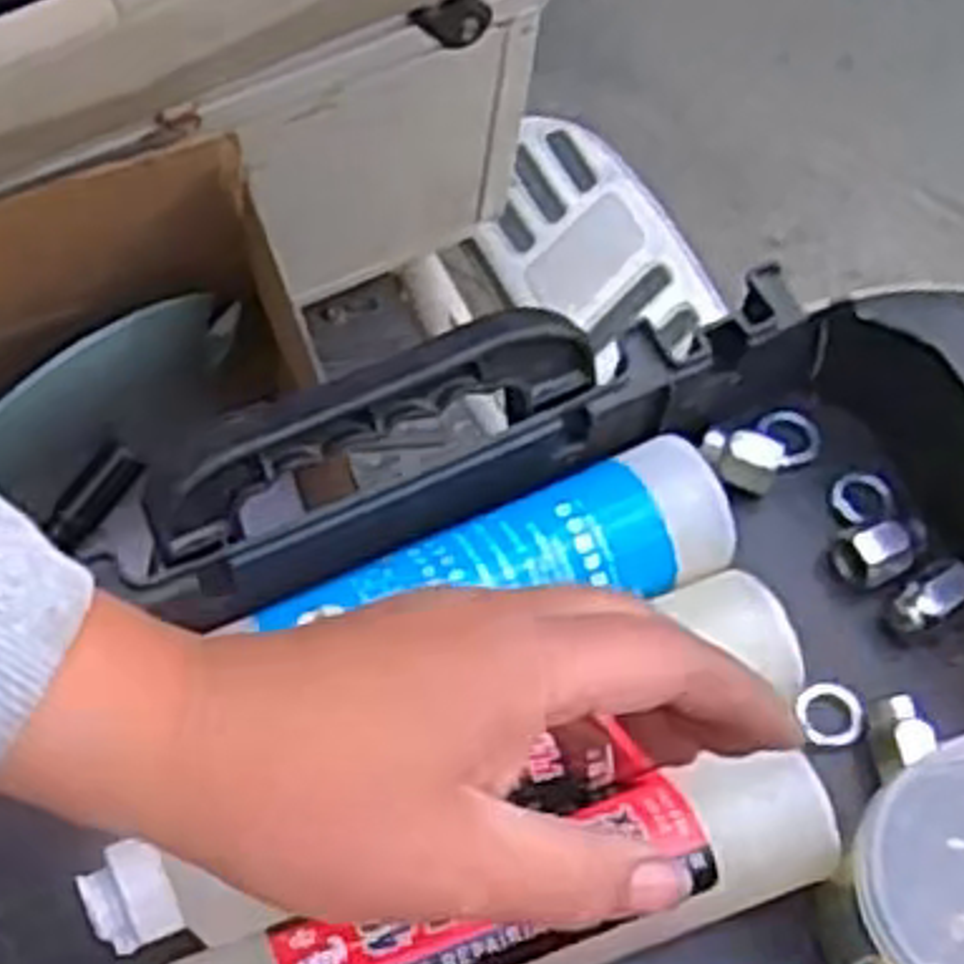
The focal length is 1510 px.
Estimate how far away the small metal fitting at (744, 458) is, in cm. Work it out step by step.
Endpoints: (704, 456), (787, 456)
Physical size ≈ 2.8 cm
Size in the image = 787 − 704 = 83 px
Distance = focal length × physical size ÷ size in the image = 1510 × 2.8 ÷ 83 = 50.9 cm
